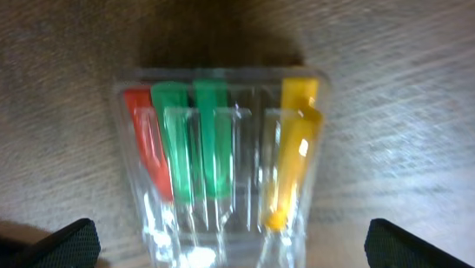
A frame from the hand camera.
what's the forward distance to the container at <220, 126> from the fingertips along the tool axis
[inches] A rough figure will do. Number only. 1
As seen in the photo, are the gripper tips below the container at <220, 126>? yes
